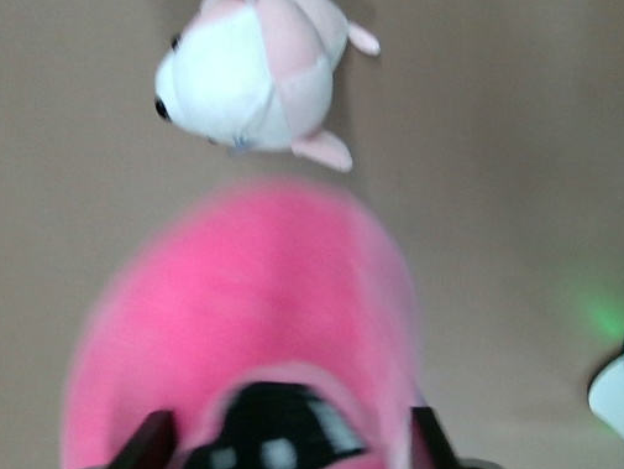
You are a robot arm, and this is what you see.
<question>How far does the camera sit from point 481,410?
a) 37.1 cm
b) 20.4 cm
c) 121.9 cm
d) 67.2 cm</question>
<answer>d</answer>
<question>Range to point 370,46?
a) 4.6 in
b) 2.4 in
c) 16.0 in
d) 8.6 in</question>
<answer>c</answer>
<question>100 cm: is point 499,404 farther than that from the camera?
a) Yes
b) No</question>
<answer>b</answer>
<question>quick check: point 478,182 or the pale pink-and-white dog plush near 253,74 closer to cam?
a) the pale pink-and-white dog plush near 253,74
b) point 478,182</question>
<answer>a</answer>
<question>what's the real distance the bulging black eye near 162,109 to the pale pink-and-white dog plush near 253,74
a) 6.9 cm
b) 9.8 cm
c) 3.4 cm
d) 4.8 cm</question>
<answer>a</answer>
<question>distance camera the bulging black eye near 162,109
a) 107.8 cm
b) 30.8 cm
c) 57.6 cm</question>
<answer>b</answer>
